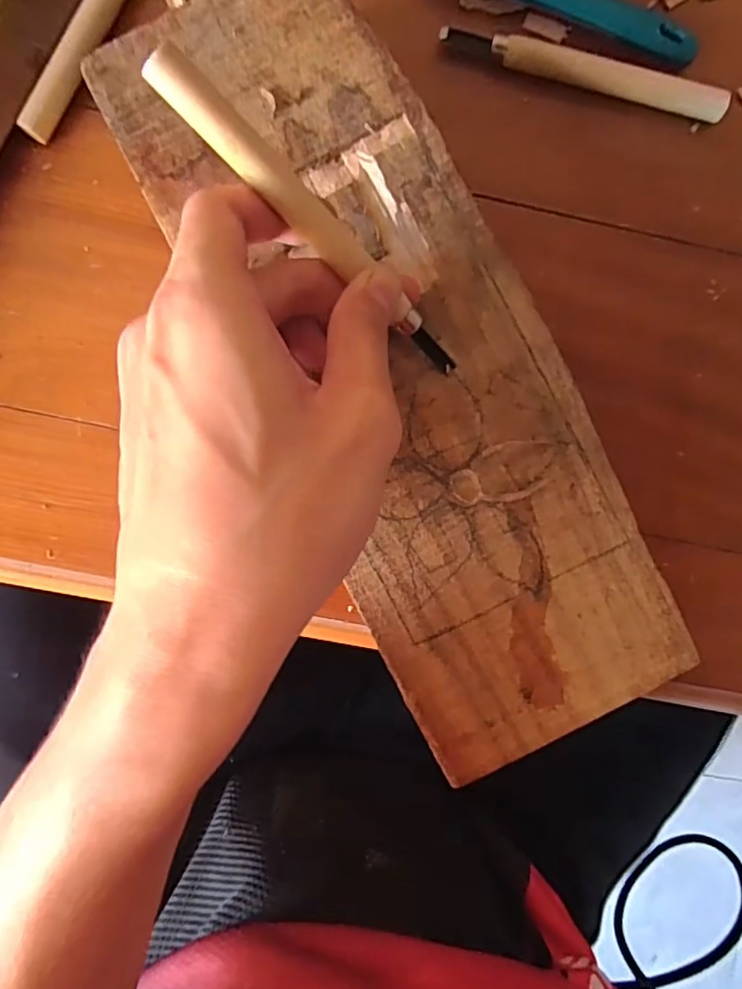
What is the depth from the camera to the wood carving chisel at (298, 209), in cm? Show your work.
Opposite edges: (149, 54), (453, 361)
Real size parallel to the image plane ≈ 13.7 cm
Apparent size = √((453 - 149)² + (361 - 54)²) = 432 px
Focal length ≈ 580 px
Depth = focal length · real size / apparent size = 580 · 13.7 / 432 = 18.4 cm
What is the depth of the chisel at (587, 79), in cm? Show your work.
Opposite edges: (441, 29), (729, 110)
Real size parallel to the image plane ≈ 13.0 cm
Apparent size = √((729 - 441)² + (110 - 29)²) = 299 px
Depth = focal length · real size / apparent size = 580 · 13.0 / 299 = 25.2 cm
